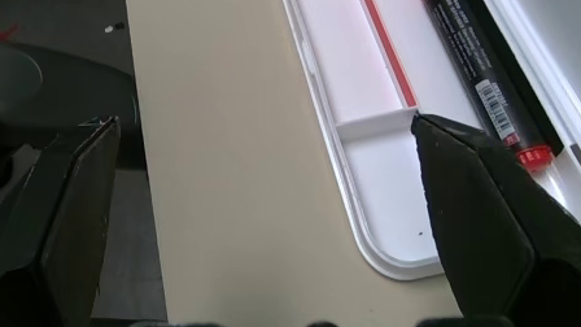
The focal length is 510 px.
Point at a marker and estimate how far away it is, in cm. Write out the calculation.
Pixel: (498, 104)
Endpoints: (457, 68), (492, 49)
Size in the image = sqrt((492 - 457)^2 + (68 - 49)^2) = 40 px
Actual size ≈ 1.6 cm
Distance = focal length * actual size / size in the image = 510 * 1.6 / 40 = 20.4 cm
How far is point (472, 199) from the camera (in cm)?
9.3
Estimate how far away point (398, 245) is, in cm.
19.6
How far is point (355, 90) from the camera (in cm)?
23.2
